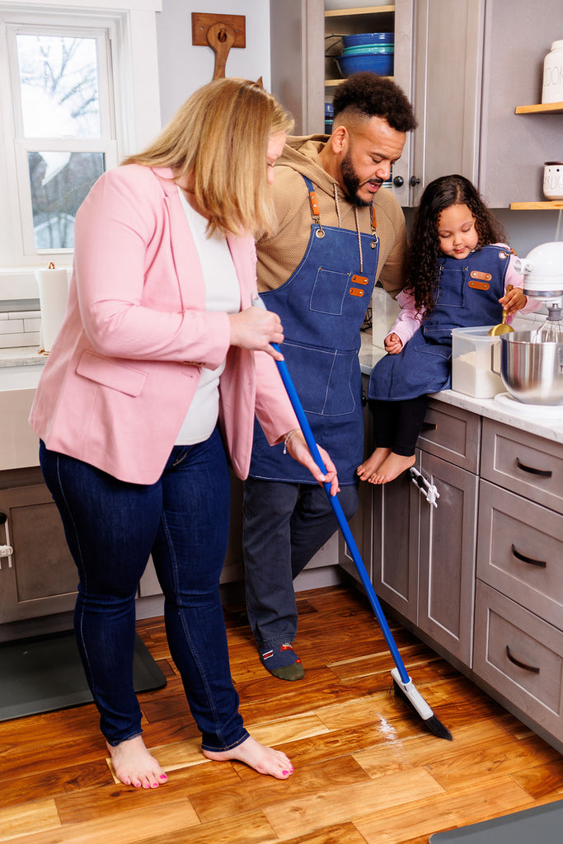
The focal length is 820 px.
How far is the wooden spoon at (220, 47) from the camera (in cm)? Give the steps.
Edge pixels: (216, 23), (224, 77)
Physical size parallel to the image plane ~ 20.0 cm
Size in the image = sqrt((224 - 216)**2 + (77 - 23)**2) = 55 px
Distance = focal length * physical size / size in the image = 820 * 20.0 / 55 = 298.2 cm
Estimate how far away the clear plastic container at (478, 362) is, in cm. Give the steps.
Edge pixels: (478, 327), (478, 398)
Physical size parallel to the image plane ~ 17.9 cm
Size in the image = 398 - 327 = 71 px
Distance = focal length * physical size / size in the image = 820 * 17.9 / 71 = 206.7 cm
